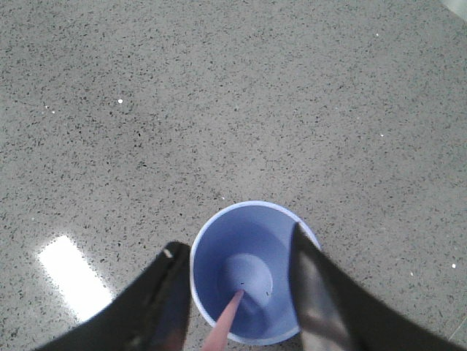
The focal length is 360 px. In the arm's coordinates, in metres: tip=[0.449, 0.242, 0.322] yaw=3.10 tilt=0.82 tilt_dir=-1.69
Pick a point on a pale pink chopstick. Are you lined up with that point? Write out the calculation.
Pale pink chopstick: at (216, 340)
Where the gripper would land if it went straight down: (227, 300)
Error right in the image ≈ -0.007 m
Error up in the image ≈ -0.020 m
Image right, in the arm's axes = (cos(yaw), sin(yaw)) = (cos(3.10), sin(3.10)) = (-0.999, 0.042)
Image up, in the arm's axes = (-sin(yaw), cos(yaw)) = (-0.042, -0.999)
Move = error right · image right + error up · image up = -0.007 · (-0.999, 0.042) + (-0.020) · (-0.042, -0.999) = (0.008, 0.020) m
New position = tip + move = (0.449, 0.242) + (0.008, 0.020) = (0.457, 0.262) m
Distance to move = √(0.008² + 0.020²) = 0.022 m
Lined up (within 0.02 m)? 0.022 ≥ 0.02, so no
